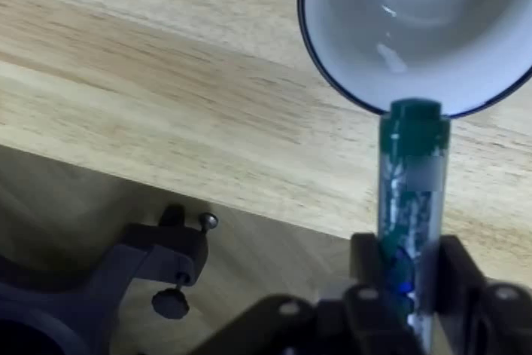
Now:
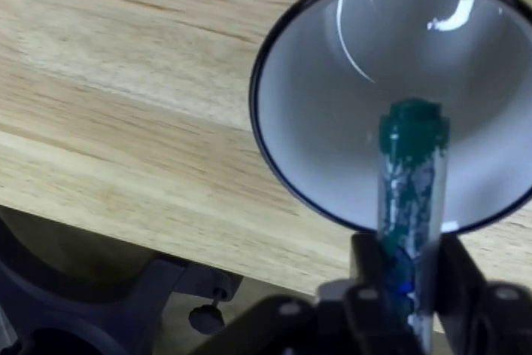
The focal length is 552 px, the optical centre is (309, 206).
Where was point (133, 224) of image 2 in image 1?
[136, 159]
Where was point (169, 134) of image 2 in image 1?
[182, 63]
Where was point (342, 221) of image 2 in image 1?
[368, 105]
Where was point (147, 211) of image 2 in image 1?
[152, 145]
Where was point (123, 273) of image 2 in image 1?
[77, 265]
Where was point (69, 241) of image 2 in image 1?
[21, 232]
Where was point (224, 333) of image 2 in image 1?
on the gripper
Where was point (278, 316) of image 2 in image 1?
on the gripper
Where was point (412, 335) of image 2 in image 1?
on the gripper
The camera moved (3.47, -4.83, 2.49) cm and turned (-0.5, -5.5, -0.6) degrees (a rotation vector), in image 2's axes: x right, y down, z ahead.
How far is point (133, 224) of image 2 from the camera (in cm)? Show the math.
Same point in image 1: (136, 159)
Lens distortion: small
With the camera's turn undone = (136, 159) rotated by (0.5, 5.5, 0.6) degrees = (193, 154)
Shift in y = 154 - 224 = -70 px
Pixels from centre = 154 - 206 = -52 px
Depth = (focal length * move down - pixels from centre * move ahead) / shift = (552 * (-4.83) - (-52) * 2.49) / (-70) = (-2666.16 - (-129.48)) / (-70) = -2536.68 / (-70) = 36.2 cm
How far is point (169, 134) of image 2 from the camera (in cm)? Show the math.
Same point in image 1: (182, 63)
Lens distortion: small
With the camera's turn undone = (182, 63) rotated by (0.5, 5.5, 0.6) degrees = (238, 59)
Shift in y = 59 - 134 = -75 px
Pixels from centre = 59 - 206 = -147 px
Depth = (focal length * move down - pixels from centre * move ahead) / shift = (552 * (-4.83) - (-147) * 2.49) / (-75) = (-2666.16 - (-366.03)) / (-75) = -2300.13 / (-75) = 30.7 cm
